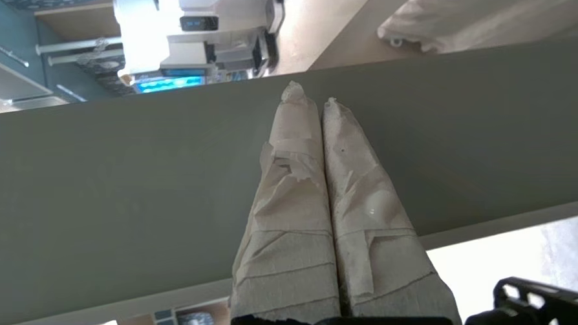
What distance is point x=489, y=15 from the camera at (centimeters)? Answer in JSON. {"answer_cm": 110.3}
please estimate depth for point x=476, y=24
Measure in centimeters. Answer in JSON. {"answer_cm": 116.8}
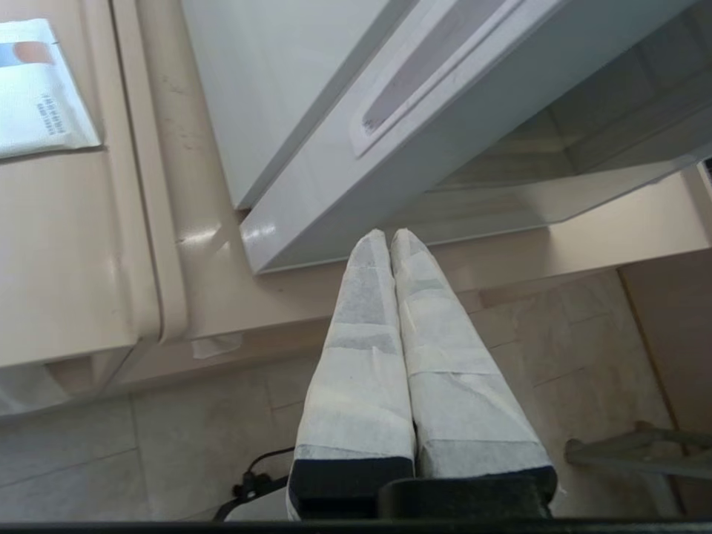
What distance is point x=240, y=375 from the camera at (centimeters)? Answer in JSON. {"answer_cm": 123.6}
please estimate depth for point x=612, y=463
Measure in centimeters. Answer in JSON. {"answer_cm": 166.4}
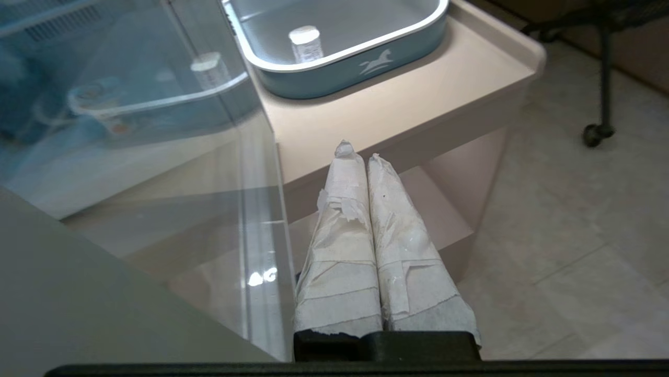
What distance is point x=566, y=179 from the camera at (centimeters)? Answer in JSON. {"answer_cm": 140.4}
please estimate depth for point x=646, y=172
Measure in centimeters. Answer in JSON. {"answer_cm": 136.9}
